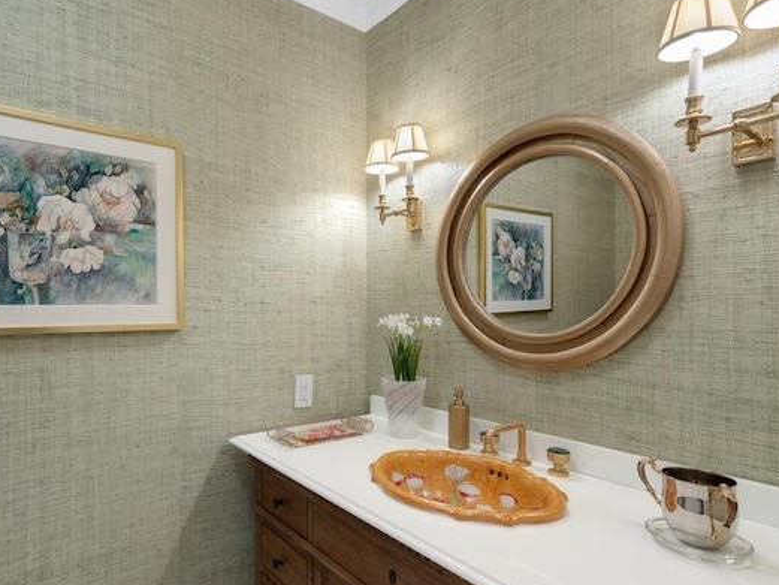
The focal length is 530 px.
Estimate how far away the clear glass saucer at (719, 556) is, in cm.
102.1
